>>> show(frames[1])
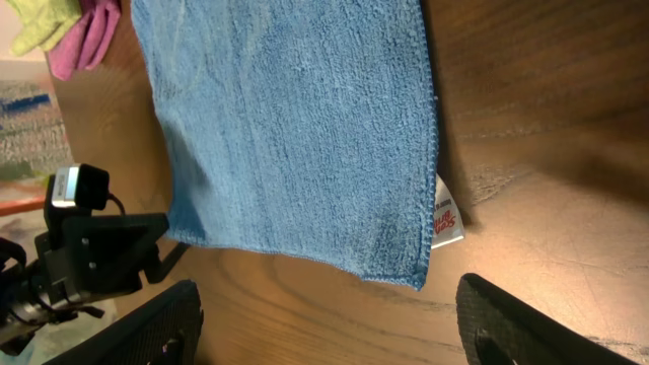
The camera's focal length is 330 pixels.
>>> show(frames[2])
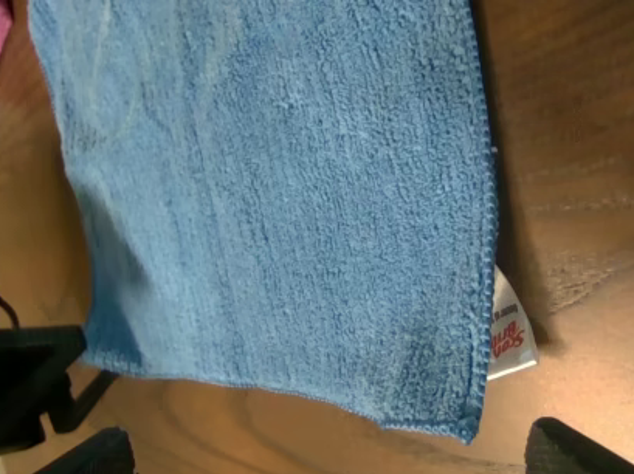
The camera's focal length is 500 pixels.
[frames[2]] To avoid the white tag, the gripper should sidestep left.
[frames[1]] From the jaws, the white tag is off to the right as seen in the photo.
